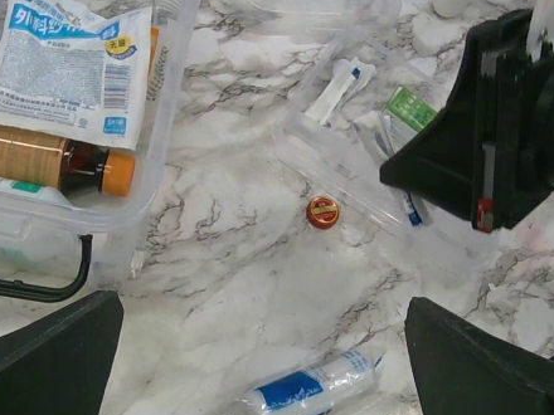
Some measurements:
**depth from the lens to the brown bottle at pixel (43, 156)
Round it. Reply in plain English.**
The estimated depth of the brown bottle at pixel (43, 156) from the camera is 30 cm.

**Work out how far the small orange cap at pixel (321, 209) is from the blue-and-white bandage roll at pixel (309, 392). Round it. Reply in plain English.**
A string stretched from the small orange cap at pixel (321, 209) to the blue-and-white bandage roll at pixel (309, 392) would measure 14 cm.

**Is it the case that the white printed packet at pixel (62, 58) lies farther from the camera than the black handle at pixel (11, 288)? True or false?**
True

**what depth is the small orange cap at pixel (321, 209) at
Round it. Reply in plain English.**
The distance from the camera to the small orange cap at pixel (321, 209) is 39 cm.

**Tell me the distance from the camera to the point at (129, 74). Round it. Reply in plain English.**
The distance between the lens and the point at (129, 74) is 32 cm.

